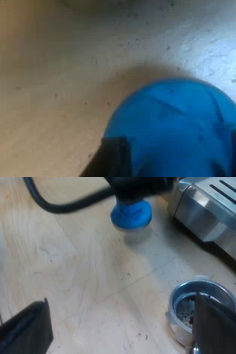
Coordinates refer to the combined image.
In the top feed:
Prompt: Can you see whether the spot at (189,124) or the spot at (204,41) is farther from the camera?
Response: the spot at (204,41)

Prompt: Using depth, how far is the spot at (189,124) from the smooth domed blue tamper at (175,116)?
Response: 7 mm

Prompt: Check the photo: how much farther is the spot at (202,34) than the spot at (196,120)?
Response: 55 mm

Prompt: In this picture, how far from the camera is the smooth domed blue tamper at (175,116)?
Response: 127 mm

